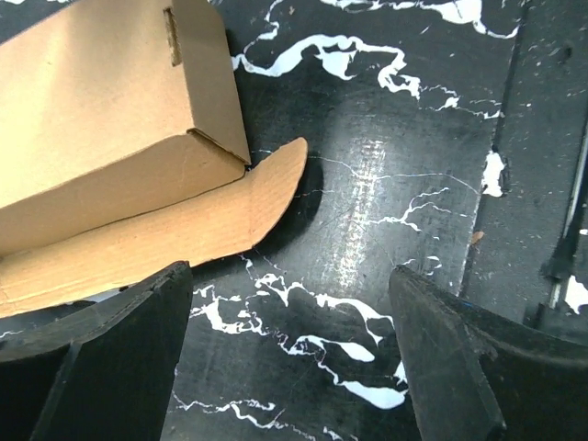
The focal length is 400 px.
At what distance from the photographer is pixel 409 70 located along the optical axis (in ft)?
0.617

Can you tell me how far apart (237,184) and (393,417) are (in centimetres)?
12.8

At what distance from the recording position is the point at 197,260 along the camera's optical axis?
0.186 m

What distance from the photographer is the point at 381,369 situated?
16.9 cm

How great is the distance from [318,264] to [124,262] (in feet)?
0.333

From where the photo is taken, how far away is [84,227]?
21.7cm

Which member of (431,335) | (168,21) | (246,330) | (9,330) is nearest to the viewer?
(431,335)

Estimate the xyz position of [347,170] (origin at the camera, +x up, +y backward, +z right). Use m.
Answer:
(0.024, -0.189, 0.026)

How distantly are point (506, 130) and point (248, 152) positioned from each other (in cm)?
11.9

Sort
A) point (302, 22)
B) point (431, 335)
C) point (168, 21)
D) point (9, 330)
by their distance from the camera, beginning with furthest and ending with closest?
point (9, 330), point (302, 22), point (168, 21), point (431, 335)

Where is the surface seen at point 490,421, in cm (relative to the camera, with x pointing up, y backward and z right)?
(-3.7, -7.2, 3.6)

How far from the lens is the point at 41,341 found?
0.246ft

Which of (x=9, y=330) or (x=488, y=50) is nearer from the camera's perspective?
(x=488, y=50)

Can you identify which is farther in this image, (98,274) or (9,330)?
(9,330)

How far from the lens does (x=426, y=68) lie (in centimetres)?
18.6

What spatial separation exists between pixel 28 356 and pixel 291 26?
0.201 metres

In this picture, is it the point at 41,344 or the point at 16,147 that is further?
the point at 16,147

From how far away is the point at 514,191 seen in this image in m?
0.166

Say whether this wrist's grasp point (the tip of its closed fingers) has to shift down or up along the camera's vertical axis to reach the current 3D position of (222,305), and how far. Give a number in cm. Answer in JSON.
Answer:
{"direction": "down", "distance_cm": 2.3}

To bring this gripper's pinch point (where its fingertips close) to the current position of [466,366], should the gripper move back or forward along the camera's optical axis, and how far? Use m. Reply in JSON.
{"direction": "back", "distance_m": 0.068}

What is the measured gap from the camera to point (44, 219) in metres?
0.202

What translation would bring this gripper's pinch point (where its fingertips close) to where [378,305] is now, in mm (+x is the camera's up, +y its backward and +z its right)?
(-18, -25, 39)

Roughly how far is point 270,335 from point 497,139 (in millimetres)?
135

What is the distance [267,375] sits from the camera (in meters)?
0.184

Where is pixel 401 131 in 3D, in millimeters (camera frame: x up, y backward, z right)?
(41, -184, 50)

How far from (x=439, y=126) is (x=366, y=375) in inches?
4.53

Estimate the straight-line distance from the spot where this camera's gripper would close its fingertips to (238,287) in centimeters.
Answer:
5.6
